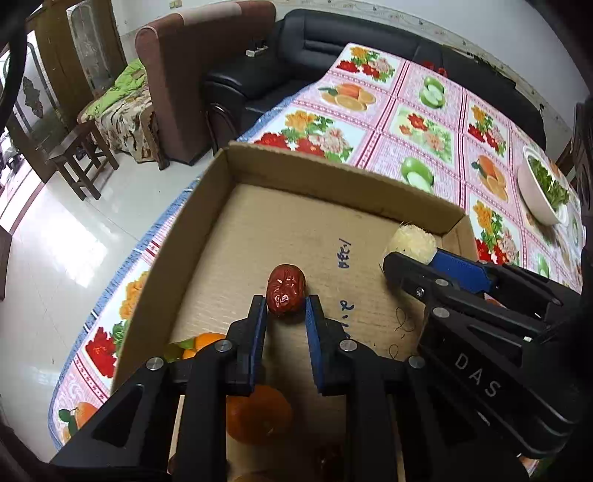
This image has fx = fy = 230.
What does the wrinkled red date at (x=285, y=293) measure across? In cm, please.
2.1 centimetres

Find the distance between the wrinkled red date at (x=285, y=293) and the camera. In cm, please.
11.9 centimetres

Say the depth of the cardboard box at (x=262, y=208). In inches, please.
6.9 inches

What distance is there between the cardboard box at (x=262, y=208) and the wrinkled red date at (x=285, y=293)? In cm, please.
7.9 centimetres

